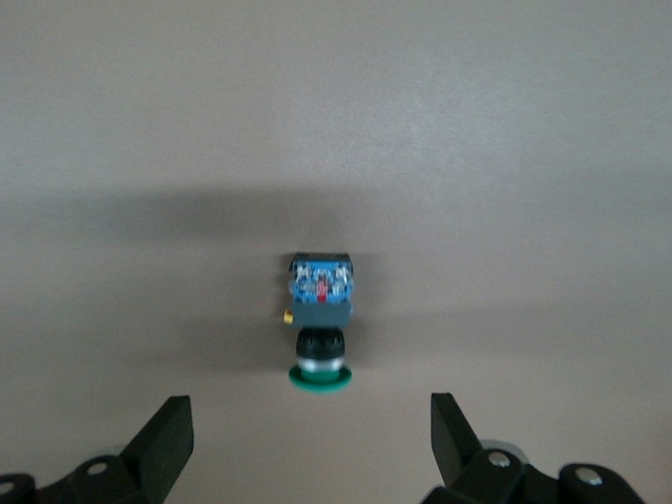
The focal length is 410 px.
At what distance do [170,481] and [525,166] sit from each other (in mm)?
228

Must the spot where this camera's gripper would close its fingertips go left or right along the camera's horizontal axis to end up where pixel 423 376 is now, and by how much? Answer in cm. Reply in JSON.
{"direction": "right", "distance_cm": 6.5}

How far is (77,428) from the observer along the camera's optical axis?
26.6 cm

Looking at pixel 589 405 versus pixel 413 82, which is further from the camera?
pixel 589 405

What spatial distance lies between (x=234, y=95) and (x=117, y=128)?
70 millimetres

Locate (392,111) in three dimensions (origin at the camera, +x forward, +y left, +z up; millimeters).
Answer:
(226, -30, 79)

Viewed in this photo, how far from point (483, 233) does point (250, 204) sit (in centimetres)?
13.8

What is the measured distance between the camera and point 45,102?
0.224 meters

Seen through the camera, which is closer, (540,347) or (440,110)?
(440,110)

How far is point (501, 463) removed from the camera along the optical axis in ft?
0.333

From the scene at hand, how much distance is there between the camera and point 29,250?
241 millimetres

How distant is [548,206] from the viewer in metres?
0.237

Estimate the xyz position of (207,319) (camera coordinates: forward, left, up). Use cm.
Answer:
(25.1, 8.1, -4.1)

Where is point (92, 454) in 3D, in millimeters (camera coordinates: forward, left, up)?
(269, 165, -134)

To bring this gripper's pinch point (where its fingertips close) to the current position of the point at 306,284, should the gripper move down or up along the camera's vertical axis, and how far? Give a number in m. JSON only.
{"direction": "up", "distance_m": 0.044}

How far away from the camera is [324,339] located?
226mm

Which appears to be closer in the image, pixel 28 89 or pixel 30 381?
pixel 28 89

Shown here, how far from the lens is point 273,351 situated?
255 millimetres

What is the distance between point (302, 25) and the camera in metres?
0.217

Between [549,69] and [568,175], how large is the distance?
6.0cm

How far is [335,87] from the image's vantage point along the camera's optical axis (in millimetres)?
223

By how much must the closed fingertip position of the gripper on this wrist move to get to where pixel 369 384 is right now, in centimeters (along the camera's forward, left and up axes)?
(9.6, -3.0, -2.4)

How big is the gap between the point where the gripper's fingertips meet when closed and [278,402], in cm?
10.9

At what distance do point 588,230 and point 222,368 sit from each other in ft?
0.786

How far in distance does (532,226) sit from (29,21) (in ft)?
0.987
